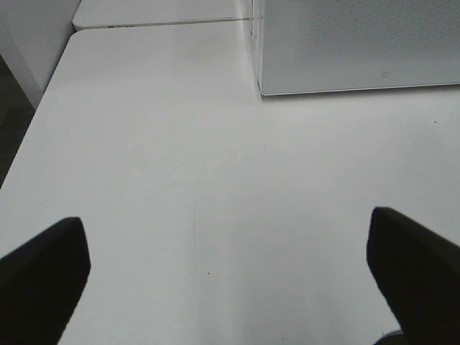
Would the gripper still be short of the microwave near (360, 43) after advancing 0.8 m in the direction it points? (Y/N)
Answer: N
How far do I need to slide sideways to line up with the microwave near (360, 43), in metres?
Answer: Centering the tool tip on the microwave near (360, 43) calls for a sideways translation of 0.177 m to the right.
